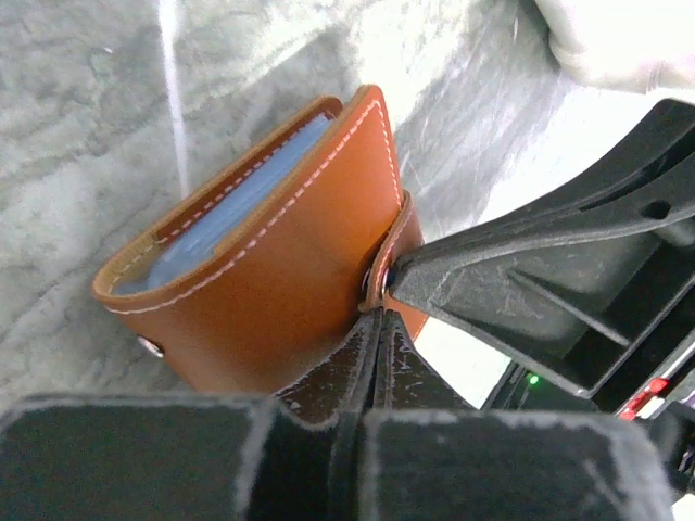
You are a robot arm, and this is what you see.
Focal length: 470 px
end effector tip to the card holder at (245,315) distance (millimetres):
55
